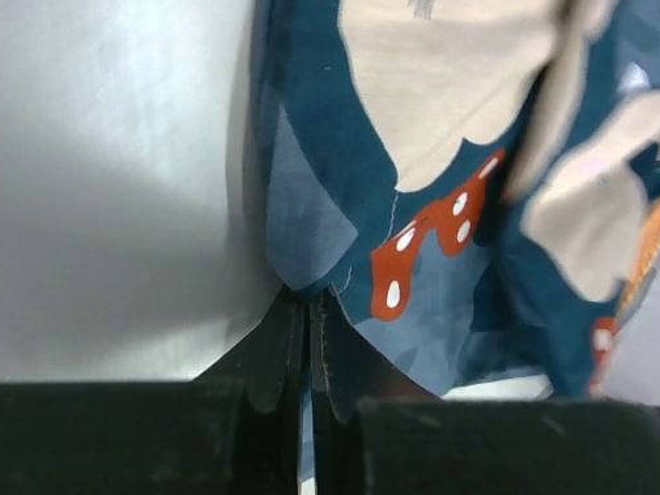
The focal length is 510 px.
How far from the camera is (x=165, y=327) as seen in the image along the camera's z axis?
111mm

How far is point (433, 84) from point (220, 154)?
6.8 centimetres

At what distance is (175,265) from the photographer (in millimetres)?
105

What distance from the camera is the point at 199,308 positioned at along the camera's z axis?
0.381 ft

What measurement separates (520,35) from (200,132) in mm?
118

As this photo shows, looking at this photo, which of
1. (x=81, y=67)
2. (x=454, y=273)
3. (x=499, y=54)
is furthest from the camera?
(x=454, y=273)

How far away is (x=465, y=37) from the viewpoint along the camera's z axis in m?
0.141

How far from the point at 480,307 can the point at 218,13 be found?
18.0cm

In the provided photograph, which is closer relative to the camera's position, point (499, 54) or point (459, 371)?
point (499, 54)

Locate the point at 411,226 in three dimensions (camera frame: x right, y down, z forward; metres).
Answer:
(0.025, -0.007, 0.162)

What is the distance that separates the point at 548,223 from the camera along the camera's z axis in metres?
0.232

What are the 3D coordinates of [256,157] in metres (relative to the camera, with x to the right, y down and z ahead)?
(-0.016, -0.019, 0.107)

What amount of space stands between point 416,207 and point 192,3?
96mm

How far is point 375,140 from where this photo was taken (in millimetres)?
131

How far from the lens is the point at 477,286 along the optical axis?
223mm

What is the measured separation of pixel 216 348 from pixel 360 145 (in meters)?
0.062

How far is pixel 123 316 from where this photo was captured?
10.1cm

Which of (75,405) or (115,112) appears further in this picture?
(115,112)

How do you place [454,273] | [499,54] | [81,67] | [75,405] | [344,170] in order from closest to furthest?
[75,405]
[81,67]
[344,170]
[499,54]
[454,273]

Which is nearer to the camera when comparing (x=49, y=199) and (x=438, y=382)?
(x=49, y=199)

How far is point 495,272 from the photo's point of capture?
229 mm

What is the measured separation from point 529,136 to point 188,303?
0.149m

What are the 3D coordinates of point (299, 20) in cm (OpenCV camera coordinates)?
(-0.6, -4.5, 10.0)
